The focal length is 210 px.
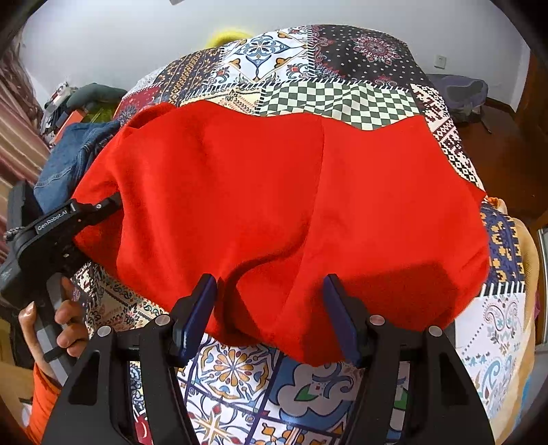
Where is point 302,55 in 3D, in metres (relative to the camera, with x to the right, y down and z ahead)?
(0.067, -0.322, 0.297)

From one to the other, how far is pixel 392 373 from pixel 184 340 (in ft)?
0.242

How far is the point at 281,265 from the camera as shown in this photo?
0.124m

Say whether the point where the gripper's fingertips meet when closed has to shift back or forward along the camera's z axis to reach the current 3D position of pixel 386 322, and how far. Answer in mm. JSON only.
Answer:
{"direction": "back", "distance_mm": 59}

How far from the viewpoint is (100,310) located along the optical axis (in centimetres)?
19.4

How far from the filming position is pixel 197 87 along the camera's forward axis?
344 millimetres

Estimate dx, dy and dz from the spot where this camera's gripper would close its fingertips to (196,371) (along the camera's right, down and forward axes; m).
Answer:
(-0.061, 0.085, 0.011)

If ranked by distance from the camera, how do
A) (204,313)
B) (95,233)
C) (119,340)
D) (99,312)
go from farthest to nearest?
(99,312) → (95,233) → (204,313) → (119,340)

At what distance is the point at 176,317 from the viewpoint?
75mm

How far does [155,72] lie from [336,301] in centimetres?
65.6

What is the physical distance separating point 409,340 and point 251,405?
13.2cm

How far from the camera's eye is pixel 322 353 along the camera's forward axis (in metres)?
0.107

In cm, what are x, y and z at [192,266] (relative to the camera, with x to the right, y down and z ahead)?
(-4.6, 2.4, 12.3)

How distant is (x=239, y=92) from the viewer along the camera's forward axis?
12.44 inches

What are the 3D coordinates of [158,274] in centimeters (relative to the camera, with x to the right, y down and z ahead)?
(-7.4, 3.2, 12.8)

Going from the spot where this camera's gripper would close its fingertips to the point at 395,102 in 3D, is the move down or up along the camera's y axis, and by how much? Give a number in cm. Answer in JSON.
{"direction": "up", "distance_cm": 23.0}

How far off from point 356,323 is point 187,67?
1.913 feet

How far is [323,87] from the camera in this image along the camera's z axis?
0.282 m

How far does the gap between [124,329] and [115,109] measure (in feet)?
5.577

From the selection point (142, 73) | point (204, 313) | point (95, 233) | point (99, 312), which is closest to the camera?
point (204, 313)

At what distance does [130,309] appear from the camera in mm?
194

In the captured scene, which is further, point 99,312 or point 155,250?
point 99,312

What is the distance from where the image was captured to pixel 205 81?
33.7cm

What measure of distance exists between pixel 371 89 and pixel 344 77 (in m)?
0.051

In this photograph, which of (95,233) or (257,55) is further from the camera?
(257,55)

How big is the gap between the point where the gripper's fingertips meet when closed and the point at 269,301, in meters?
0.014
